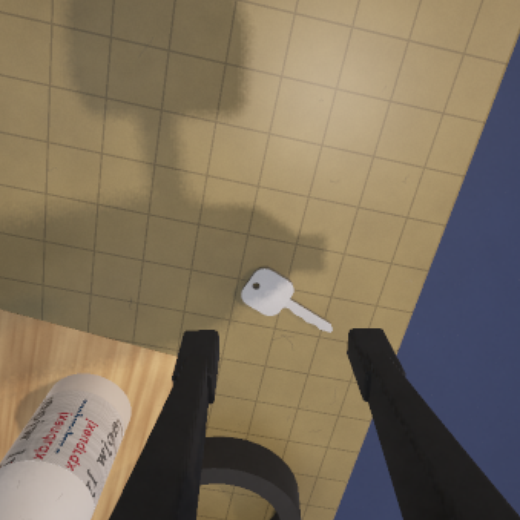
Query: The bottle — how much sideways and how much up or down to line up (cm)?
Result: 9.7 centimetres to the left and 8.7 centimetres down.
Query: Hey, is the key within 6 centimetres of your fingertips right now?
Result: no
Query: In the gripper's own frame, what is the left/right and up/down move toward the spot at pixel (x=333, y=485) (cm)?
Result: I'd say 4.2 centimetres to the right and 17.1 centimetres down.
